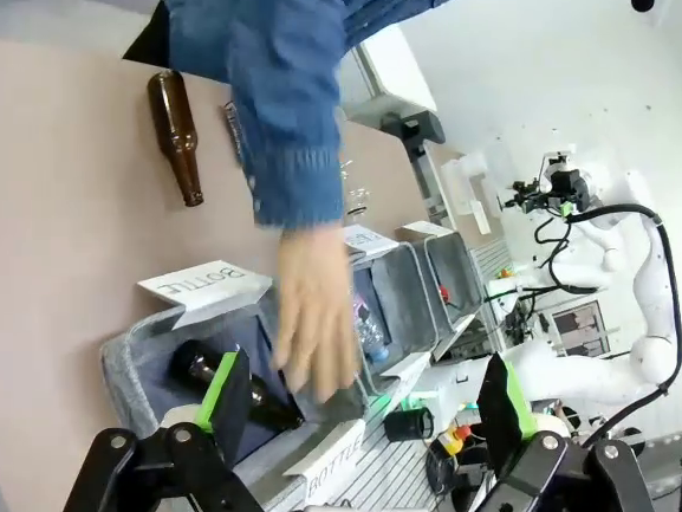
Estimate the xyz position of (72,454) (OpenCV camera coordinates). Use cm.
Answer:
(-26.3, 19.5, 33.2)

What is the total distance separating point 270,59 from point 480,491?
4.183ft

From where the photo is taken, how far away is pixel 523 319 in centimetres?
249.1

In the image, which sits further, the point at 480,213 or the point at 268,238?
the point at 480,213

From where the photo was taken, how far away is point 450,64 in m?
3.492

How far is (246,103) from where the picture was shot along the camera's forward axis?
416 mm

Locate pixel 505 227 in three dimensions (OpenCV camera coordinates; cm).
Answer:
(131.2, -22.9, 325.8)

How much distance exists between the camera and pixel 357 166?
99.7 cm

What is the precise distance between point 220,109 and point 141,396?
0.492 meters

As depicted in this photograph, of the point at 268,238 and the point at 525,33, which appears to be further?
the point at 525,33

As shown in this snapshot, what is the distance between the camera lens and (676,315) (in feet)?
2.568

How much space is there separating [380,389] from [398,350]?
198mm

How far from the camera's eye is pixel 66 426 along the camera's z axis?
33.8cm

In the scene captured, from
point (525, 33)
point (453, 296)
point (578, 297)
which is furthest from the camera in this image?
point (525, 33)

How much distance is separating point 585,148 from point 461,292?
268.3 cm

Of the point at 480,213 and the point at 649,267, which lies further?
the point at 480,213

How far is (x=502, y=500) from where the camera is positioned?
0.246ft

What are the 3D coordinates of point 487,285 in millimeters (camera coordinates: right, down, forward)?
(756, 151, 2124)

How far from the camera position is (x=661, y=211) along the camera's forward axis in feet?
9.083

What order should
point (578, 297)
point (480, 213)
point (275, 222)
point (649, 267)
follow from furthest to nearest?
point (578, 297) > point (480, 213) > point (649, 267) > point (275, 222)

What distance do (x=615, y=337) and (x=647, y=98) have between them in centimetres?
201.5

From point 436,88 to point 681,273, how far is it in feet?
8.798

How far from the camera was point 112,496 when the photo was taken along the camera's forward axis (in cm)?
7.6
